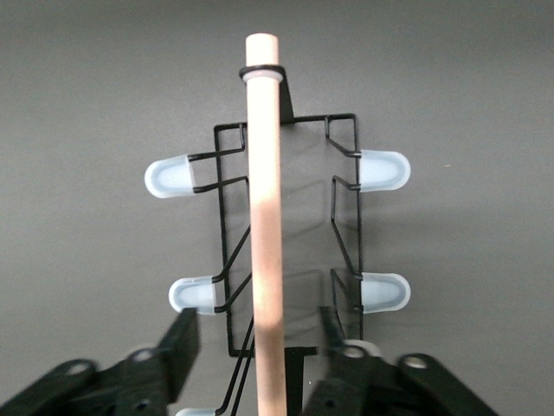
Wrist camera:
direct distance the rod at (264, 217)–the surface at (531, 243)	29.1 centimeters
3D dist the surface at (452, 334) to the surface at (456, 232)	10.0 centimeters
the rod at (264, 217) camera depth	14.7 centimeters
the surface at (410, 255) depth	31.8 centimeters
depth at the surface at (116, 347)	34.9 centimeters
camera range to the surface at (452, 334)	32.3 centimeters
